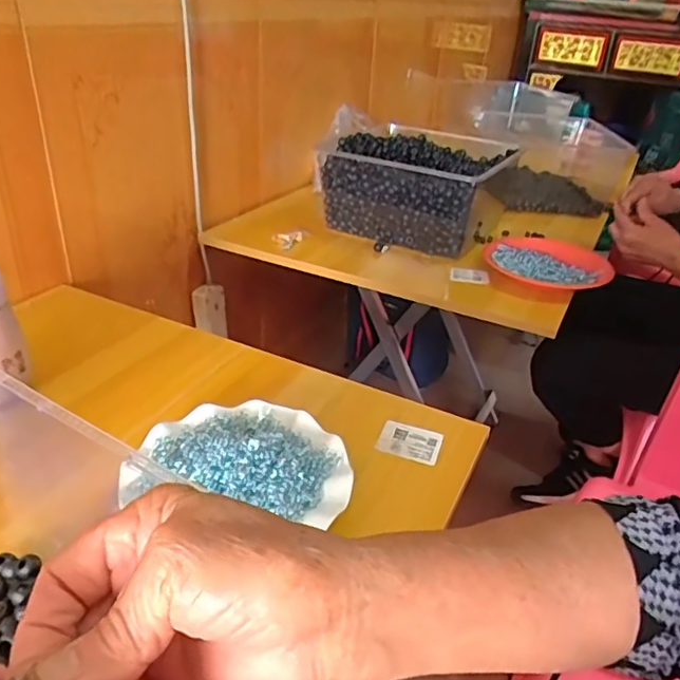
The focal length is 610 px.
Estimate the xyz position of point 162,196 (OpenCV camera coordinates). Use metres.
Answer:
(-0.280, -0.225, 0.964)

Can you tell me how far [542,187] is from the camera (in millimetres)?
1305

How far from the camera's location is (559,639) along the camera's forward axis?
25.0 cm

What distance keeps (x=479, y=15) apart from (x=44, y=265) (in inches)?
92.40

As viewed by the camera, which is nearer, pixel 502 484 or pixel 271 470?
pixel 271 470

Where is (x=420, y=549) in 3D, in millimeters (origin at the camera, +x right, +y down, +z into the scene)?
(31, 79, 228)

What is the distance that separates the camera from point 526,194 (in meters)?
1.28

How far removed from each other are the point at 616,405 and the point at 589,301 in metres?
0.18

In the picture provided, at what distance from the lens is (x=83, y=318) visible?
763mm

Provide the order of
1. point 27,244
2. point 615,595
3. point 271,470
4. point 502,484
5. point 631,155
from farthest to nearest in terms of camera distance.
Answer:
1. point 631,155
2. point 502,484
3. point 27,244
4. point 271,470
5. point 615,595

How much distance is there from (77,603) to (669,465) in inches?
30.58

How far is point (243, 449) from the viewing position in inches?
19.93

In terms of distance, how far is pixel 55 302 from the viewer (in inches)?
30.46

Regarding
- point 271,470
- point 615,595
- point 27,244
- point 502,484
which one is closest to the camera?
point 615,595

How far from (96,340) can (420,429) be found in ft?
1.35

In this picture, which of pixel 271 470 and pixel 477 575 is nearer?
pixel 477 575

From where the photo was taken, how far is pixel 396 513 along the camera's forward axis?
568 millimetres

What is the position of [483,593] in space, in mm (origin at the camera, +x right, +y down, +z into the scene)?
(54, 96, 228)

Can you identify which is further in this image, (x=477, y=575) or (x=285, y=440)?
(x=285, y=440)

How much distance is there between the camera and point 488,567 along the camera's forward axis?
236 millimetres

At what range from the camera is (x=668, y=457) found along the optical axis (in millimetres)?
780

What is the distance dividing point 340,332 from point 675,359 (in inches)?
30.26

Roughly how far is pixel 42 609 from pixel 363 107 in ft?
4.92
